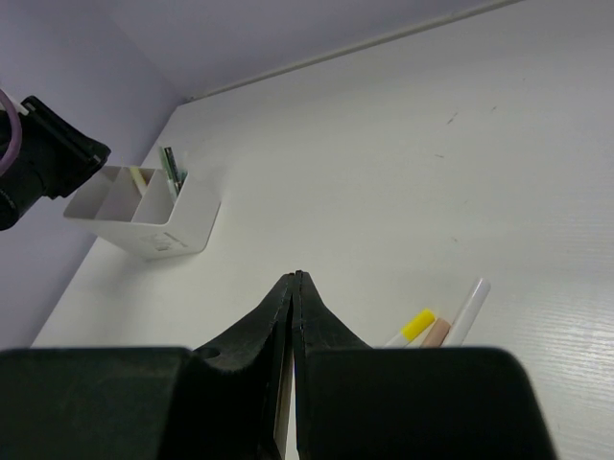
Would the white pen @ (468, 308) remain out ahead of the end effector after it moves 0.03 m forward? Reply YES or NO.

YES

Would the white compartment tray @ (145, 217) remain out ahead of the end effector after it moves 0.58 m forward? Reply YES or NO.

NO

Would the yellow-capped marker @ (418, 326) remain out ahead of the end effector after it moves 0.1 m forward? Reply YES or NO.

NO

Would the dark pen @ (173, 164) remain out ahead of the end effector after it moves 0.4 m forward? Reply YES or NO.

NO

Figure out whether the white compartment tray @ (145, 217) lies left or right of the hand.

Left

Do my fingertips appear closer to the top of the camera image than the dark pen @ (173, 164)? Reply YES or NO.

NO

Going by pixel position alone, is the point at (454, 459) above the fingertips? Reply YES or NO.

NO

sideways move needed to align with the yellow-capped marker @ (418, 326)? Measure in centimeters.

Right: 9.7 cm

